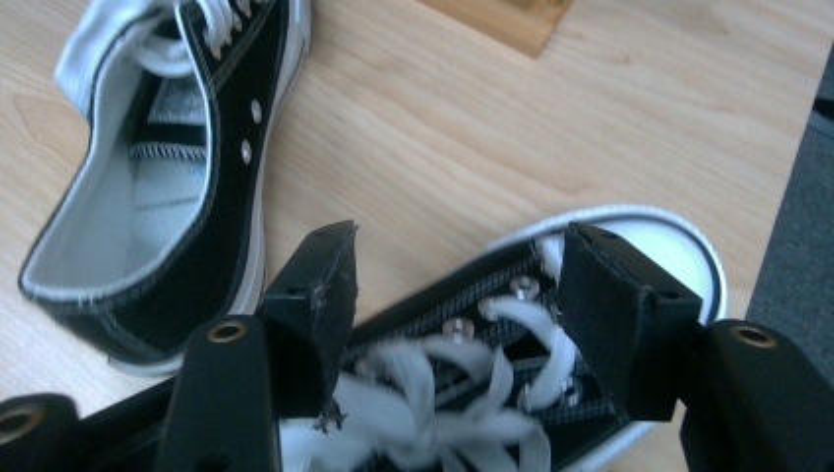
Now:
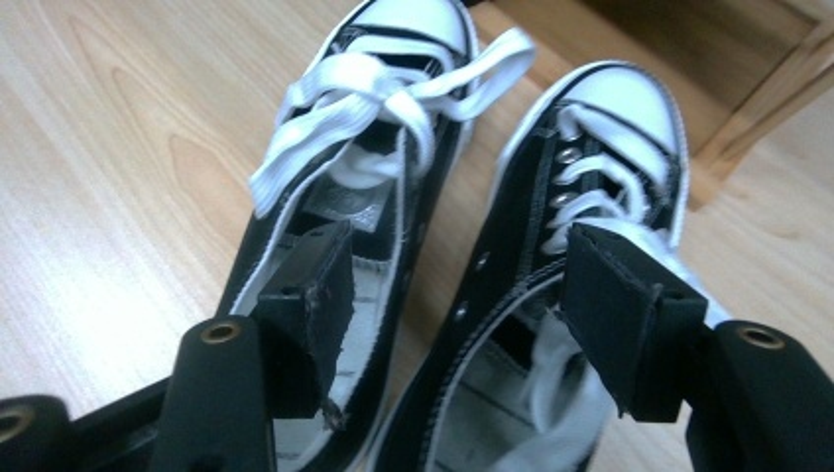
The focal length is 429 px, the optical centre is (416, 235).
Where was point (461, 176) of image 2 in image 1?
[311, 73]
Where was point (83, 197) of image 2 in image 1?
out of view
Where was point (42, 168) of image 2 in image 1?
out of view
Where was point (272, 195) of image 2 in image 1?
[84, 89]
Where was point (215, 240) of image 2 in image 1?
hidden
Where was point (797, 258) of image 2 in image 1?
[631, 78]
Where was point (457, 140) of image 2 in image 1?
[285, 31]
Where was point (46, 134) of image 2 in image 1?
out of view
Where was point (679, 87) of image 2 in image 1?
out of view
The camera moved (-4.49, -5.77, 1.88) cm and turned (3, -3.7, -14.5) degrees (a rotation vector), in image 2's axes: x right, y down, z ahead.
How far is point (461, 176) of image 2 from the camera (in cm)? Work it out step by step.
Same point in image 1: (311, 73)
Lens distortion: small
With the camera's turn undone = (311, 73) rotated by (-3, 3.7, 14.5) degrees = (381, 83)
Parallax in y = 83 − 176 = -93 px
Pixels from centre = 83 − 235 = -152 px
Depth = (focal length × move down − pixels from centre × move ahead) ÷ parallax = (429 × (-5.77) − (-152) × 1.88) ÷ (-93) = (-2475.33 − (-285.76)) ÷ (-93) = -2189.57 ÷ (-93) = 23.5 cm
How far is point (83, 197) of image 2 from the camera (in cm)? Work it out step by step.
Same point in image 1: out of view, so can't triangulate
Estimated depth ≈ 20.6 cm
